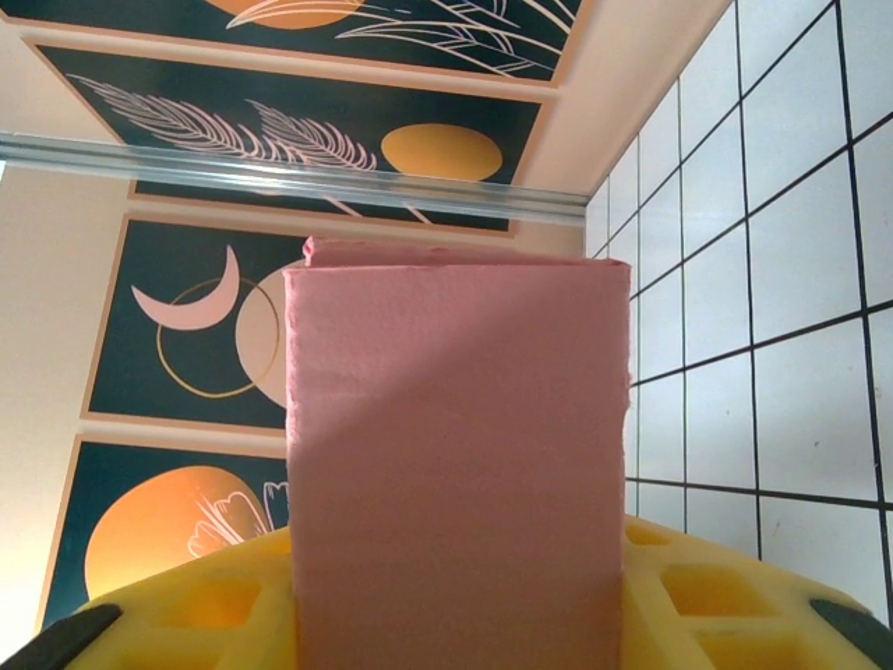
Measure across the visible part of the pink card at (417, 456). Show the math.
Actual size ≈ 4.0 cm
Endpoints: (289, 456), (621, 456)
Size in the image = 621 − 289 = 332 px
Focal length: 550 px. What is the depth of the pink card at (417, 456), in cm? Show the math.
Depth = focal length × actual size ÷ size in the image = 550 × 4.0 ÷ 332 = 6.6 cm
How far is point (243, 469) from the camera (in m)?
0.808
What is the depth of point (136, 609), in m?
0.063
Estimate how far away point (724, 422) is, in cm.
41.6
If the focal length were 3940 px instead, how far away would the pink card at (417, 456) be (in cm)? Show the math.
Depth = focal length × actual size ÷ size in the image = 3940 × 4.0 ÷ 332 = 47.5 cm
